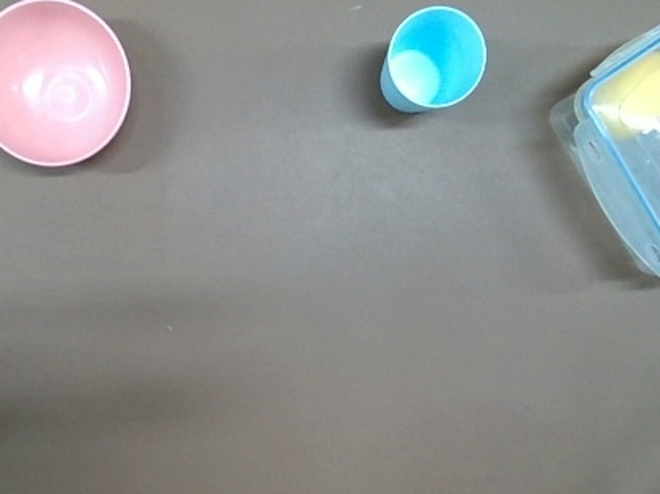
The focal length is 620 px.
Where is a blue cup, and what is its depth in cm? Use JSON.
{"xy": [434, 66], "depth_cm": 54.4}
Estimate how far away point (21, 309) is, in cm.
58.2
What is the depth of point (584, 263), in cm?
57.4
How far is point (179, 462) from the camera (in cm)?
60.1
